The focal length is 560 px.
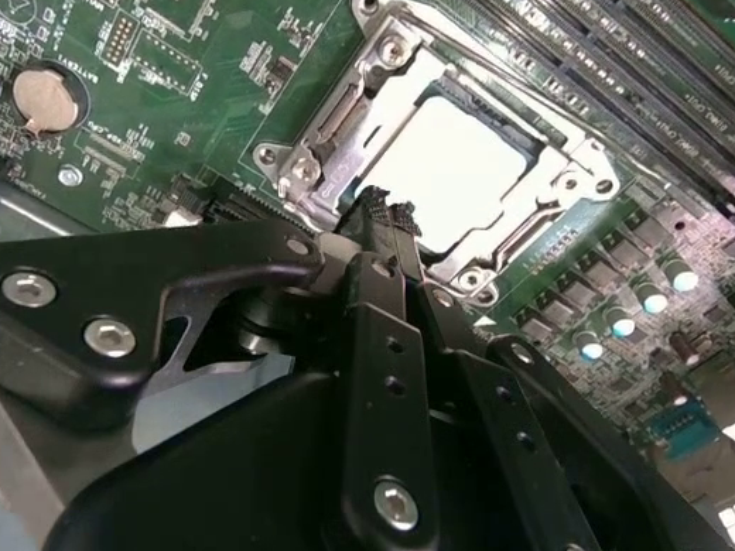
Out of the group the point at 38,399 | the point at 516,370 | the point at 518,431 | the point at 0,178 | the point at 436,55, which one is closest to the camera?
the point at 38,399

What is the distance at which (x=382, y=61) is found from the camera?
6.11 inches

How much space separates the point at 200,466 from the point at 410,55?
0.128 metres

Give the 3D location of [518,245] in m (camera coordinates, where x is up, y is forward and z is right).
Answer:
(0.010, 0.192, 0.051)

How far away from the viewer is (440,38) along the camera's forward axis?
155mm

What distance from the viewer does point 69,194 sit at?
0.190 meters

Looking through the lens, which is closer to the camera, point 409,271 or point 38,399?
point 38,399

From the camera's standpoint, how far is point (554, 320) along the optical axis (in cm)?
20.8

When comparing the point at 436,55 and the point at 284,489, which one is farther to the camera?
the point at 436,55

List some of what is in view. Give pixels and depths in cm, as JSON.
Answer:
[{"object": "cpu cover", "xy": [369, 60], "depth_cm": 15.7}]

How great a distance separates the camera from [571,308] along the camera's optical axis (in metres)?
0.205

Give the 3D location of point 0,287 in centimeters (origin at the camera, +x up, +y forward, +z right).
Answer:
(-0.2, 6.6, -4.5)

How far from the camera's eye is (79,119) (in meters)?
0.171

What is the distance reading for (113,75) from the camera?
166mm

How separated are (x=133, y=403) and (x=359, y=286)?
0.052 metres

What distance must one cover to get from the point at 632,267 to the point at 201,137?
0.154m

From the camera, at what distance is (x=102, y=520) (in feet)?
0.174

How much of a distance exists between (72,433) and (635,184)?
175mm
